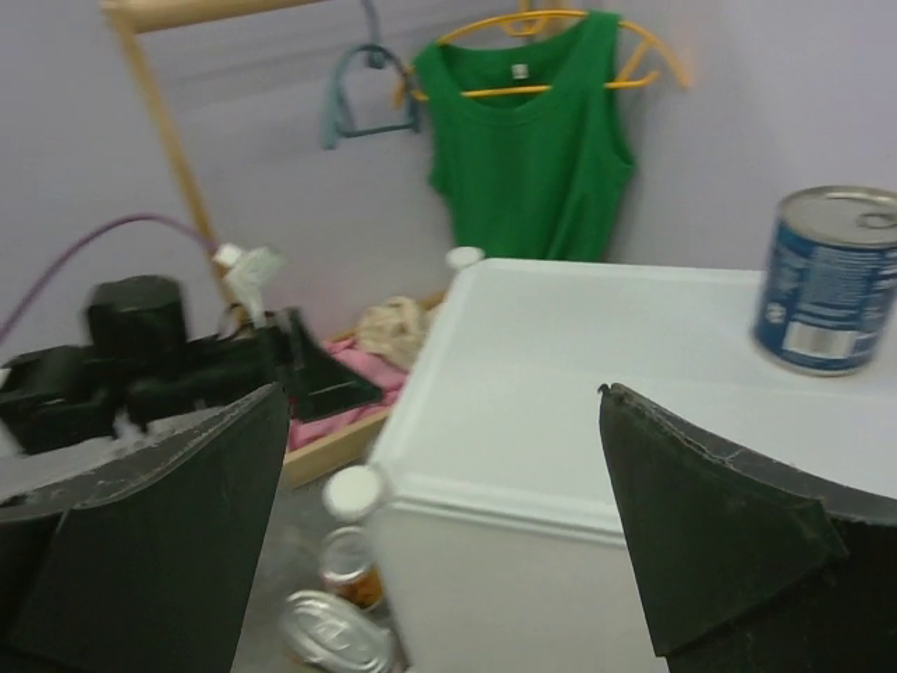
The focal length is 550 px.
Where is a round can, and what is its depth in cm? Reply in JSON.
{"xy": [827, 297], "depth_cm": 36.0}
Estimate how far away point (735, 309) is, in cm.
46.5
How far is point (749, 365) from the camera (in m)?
0.413
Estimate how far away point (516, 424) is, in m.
0.386
